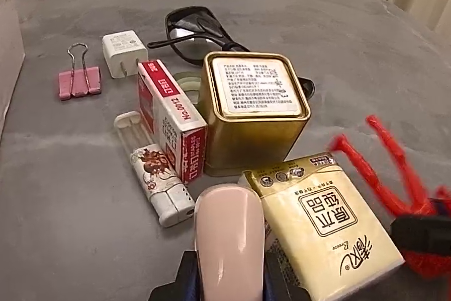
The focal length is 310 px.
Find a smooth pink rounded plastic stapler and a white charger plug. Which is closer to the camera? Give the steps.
Smooth pink rounded plastic stapler: at (229, 262), depth ~ 9.9 cm
White charger plug: at (124, 53), depth ~ 21.1 cm
Comparison: 9.9 < 21.1
Answer: smooth pink rounded plastic stapler
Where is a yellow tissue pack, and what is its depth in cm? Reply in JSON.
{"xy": [330, 227], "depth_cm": 13.1}
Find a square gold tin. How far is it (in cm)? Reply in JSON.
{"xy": [254, 111], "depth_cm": 13.7}
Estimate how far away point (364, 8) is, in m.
0.471
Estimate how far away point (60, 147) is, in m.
0.173
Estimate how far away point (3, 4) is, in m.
0.162
